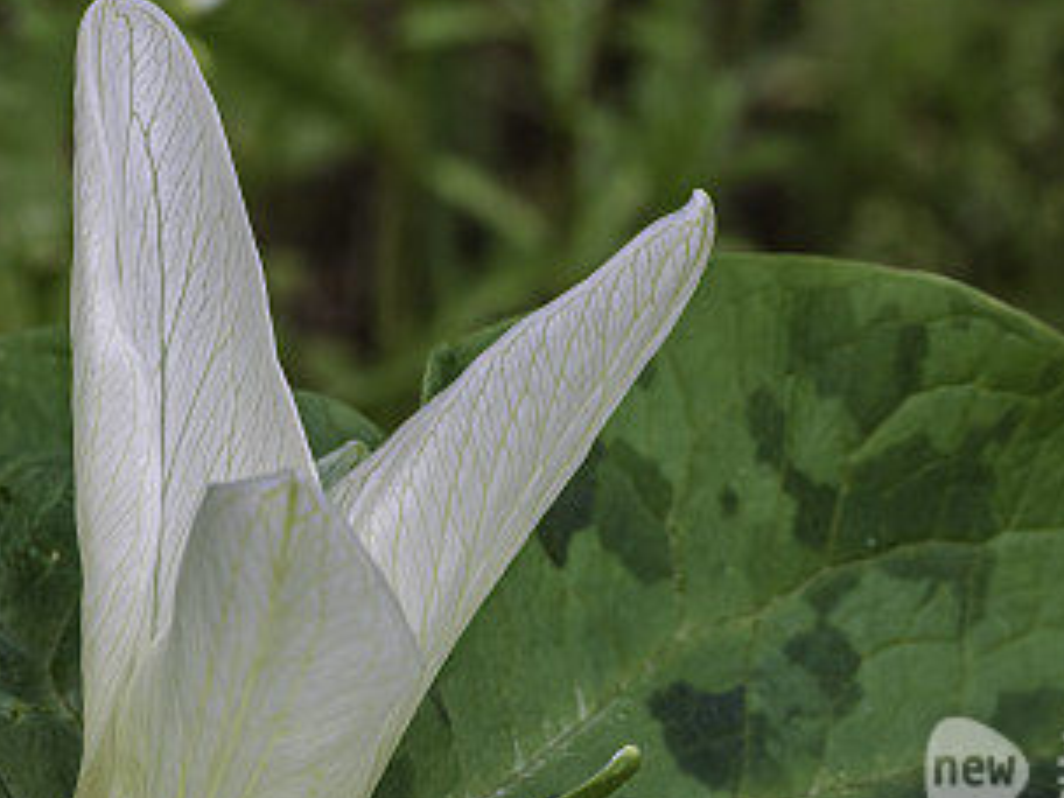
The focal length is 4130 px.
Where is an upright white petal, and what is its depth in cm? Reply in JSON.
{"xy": [155, 327], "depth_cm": 25.4}
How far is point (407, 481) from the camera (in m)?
0.253
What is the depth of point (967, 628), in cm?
29.3
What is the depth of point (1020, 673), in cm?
29.1
